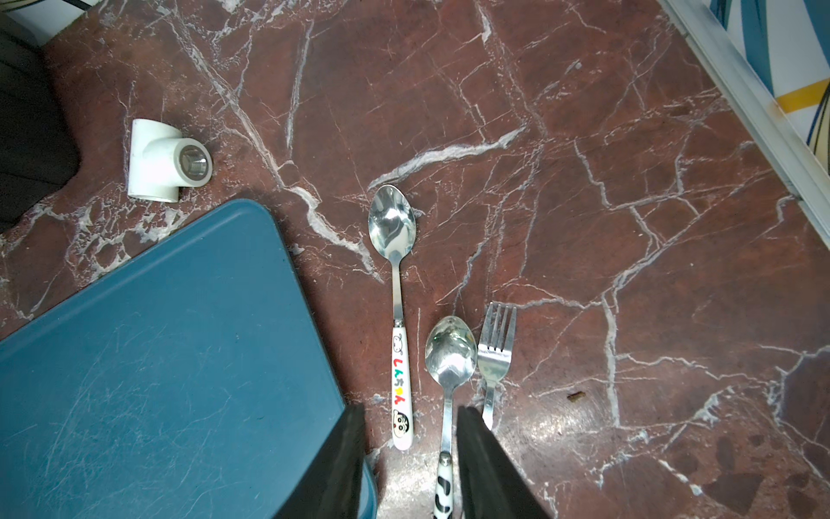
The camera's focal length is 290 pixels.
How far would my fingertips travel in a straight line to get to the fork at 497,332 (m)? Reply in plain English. 0.135 m in a straight line.
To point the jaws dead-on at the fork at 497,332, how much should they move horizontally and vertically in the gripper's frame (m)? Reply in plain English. Move 0.064 m right and 0.054 m down.
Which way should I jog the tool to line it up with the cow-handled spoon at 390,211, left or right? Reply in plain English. Looks like left.
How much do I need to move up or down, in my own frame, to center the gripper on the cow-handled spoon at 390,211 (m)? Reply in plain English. Jog 0.019 m up.
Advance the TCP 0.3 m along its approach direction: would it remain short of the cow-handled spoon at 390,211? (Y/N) N
